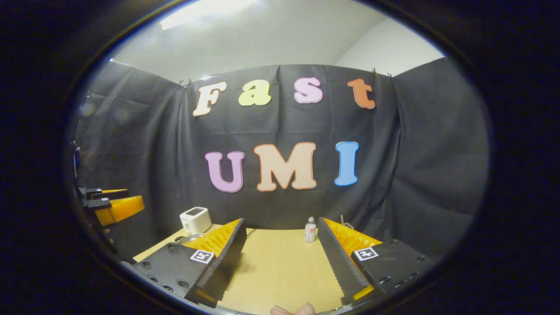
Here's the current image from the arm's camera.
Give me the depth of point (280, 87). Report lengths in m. 0.818 m.
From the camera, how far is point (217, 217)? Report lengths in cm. 88.4 cm.
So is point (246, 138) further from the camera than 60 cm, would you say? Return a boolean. True
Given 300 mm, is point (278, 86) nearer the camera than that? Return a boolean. False
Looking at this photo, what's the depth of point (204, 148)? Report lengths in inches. 33.9 in.
